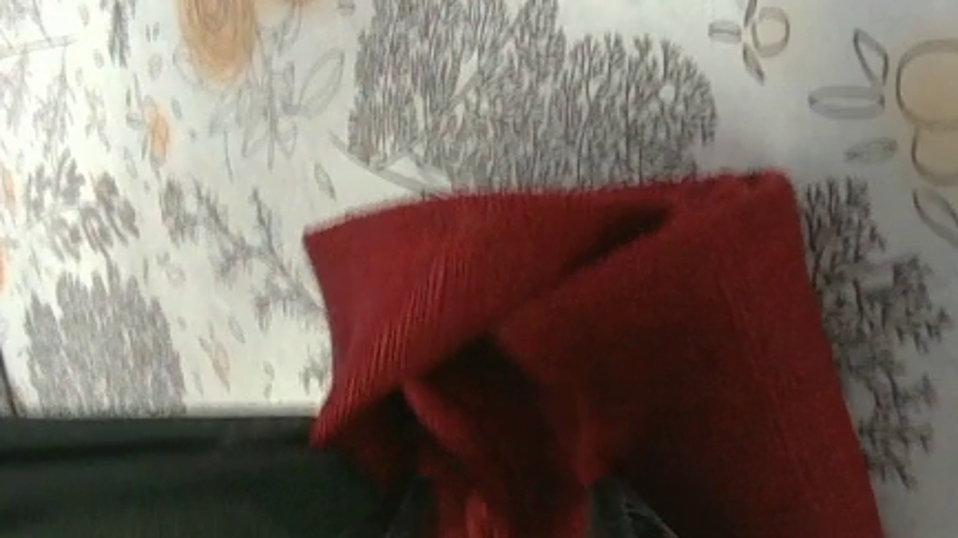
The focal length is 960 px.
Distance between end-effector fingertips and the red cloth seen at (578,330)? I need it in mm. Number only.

36

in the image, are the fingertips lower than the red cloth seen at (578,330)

yes

